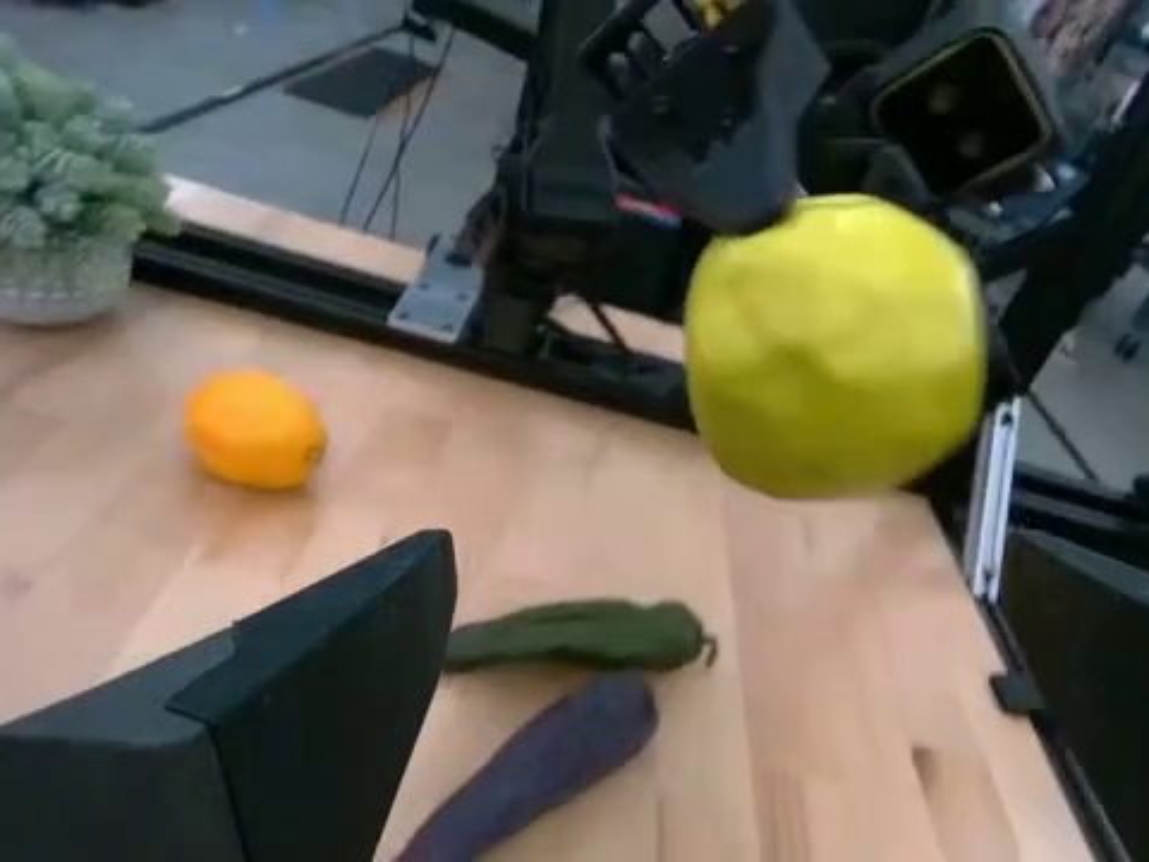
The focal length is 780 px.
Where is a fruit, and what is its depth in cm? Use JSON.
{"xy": [252, 420], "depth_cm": 39.4}
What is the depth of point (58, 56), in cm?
298.6
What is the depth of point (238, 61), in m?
3.62
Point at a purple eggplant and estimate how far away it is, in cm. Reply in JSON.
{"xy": [587, 731], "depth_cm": 32.1}
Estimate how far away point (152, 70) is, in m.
3.17
